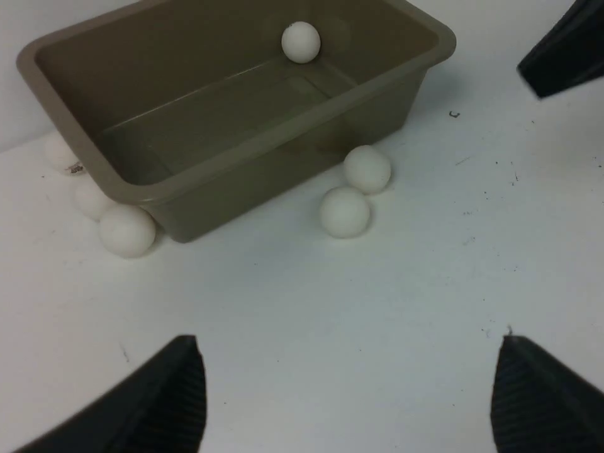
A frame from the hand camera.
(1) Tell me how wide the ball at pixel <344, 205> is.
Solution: Somewhere near 3.8 cm.
